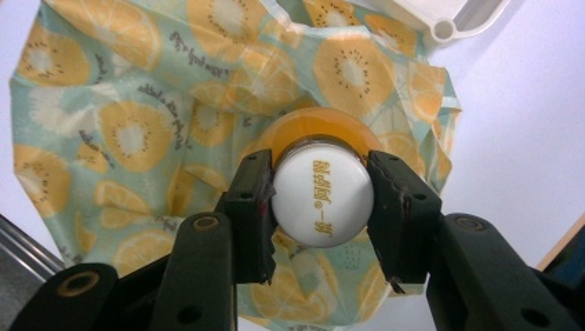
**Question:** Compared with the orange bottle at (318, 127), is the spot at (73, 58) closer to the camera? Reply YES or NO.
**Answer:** NO

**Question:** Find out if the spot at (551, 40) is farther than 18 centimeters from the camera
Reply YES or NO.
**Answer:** YES

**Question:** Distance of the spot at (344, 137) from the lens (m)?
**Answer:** The spot at (344, 137) sits about 0.114 meters away.

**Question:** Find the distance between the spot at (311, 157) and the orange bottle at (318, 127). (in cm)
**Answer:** Roughly 2.8 centimeters.

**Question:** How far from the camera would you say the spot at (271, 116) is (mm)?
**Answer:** Maybe 200 millimeters.

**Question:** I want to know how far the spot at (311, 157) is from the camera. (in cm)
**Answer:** 9.2 centimeters from the camera.

